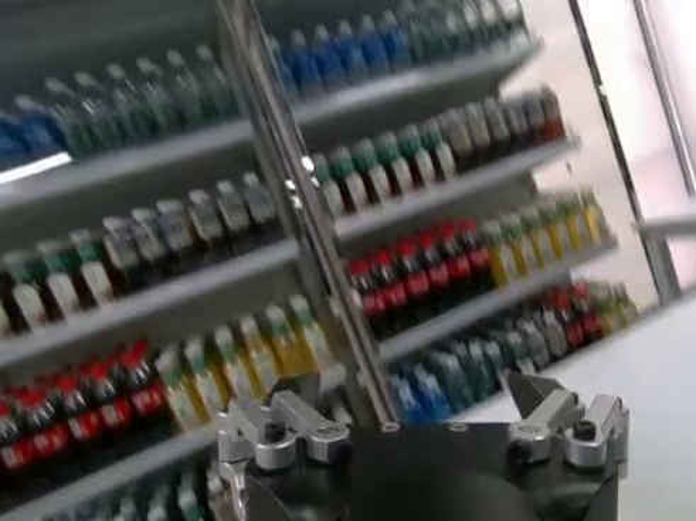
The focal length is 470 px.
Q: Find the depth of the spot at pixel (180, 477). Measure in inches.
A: Its depth is about 52.2 in.
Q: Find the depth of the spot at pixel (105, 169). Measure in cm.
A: Estimated at 117.0 cm.
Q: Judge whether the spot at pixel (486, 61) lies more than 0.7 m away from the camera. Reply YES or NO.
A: YES
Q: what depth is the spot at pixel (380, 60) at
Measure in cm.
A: Somewhere near 137.6 cm.
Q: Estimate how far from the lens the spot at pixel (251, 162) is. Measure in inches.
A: Roughly 58.2 in from the viewpoint.
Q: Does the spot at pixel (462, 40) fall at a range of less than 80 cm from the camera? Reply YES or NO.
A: NO
